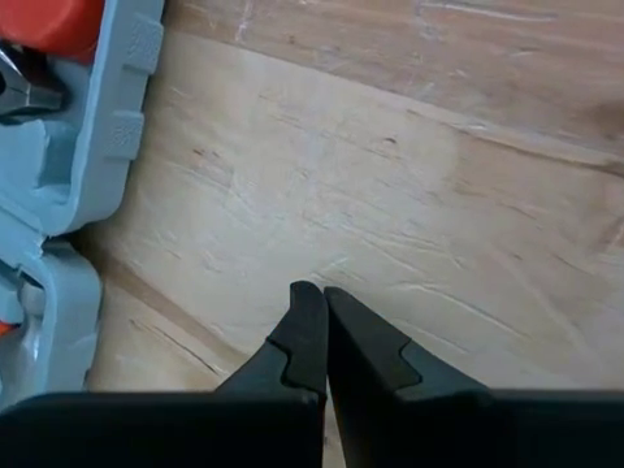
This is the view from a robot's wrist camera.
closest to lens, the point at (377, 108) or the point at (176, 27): the point at (377, 108)
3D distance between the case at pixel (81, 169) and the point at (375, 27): 3.3 inches
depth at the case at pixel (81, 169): 4.4 inches
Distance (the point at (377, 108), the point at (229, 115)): 1.7 inches
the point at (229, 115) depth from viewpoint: 4.7 inches
